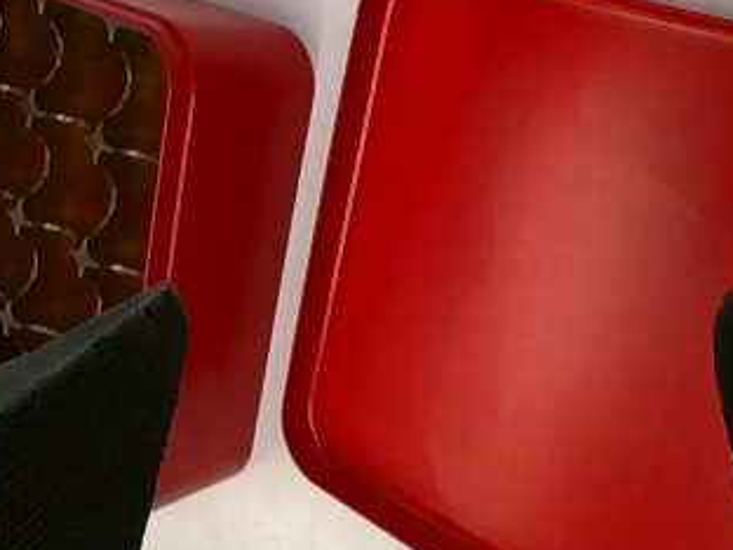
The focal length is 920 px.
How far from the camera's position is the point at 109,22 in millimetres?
308

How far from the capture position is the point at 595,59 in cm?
24.9

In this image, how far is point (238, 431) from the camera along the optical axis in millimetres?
360

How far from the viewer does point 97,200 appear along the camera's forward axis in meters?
0.339

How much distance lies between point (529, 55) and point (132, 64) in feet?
0.442

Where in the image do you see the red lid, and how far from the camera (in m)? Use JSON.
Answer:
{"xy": [649, 323], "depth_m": 0.252}

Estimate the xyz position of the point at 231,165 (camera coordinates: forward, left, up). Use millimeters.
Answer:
(304, 43, 36)

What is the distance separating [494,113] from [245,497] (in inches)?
7.56

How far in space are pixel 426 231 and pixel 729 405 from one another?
168mm

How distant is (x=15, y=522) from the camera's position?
10.0 centimetres

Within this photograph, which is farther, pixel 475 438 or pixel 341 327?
pixel 341 327

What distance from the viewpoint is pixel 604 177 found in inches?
10.00

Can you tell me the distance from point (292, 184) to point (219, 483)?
5.02 inches

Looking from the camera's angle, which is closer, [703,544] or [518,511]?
[703,544]

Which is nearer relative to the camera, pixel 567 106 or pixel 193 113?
pixel 567 106

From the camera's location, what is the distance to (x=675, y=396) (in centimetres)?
25.1

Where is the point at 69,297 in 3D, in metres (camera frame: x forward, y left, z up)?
(0.360, 0.111, -0.008)

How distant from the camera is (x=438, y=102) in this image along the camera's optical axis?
28.7 centimetres
